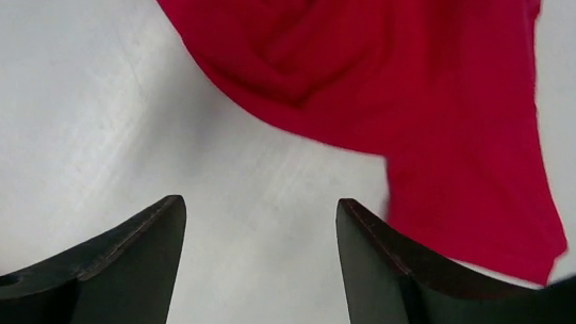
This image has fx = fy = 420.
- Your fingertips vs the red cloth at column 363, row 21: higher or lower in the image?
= lower
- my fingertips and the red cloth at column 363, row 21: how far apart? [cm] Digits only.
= 16.2
